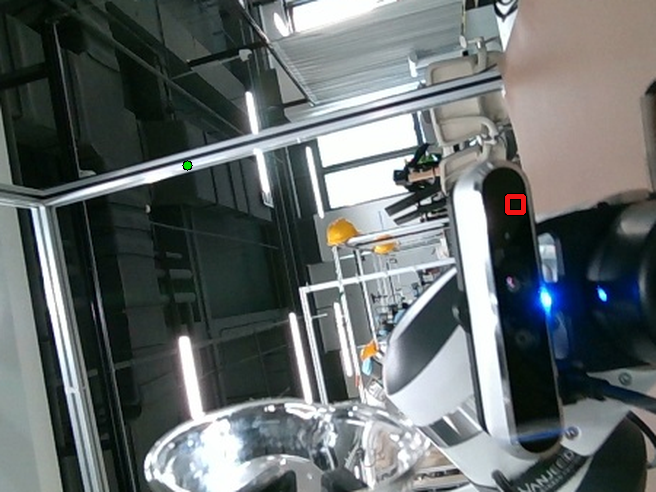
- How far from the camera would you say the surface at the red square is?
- 0.189 m
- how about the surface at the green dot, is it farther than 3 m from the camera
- no
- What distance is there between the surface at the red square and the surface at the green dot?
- 1.230 m
